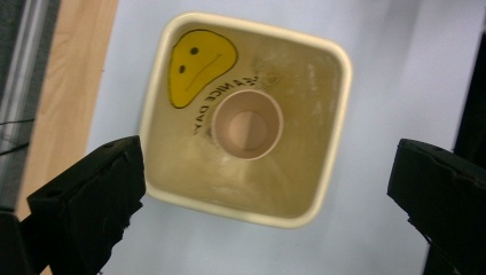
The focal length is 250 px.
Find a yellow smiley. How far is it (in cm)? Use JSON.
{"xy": [198, 63], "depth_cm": 24.5}
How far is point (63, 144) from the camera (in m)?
0.363
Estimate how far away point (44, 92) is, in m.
0.372
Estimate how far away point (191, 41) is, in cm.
22.1
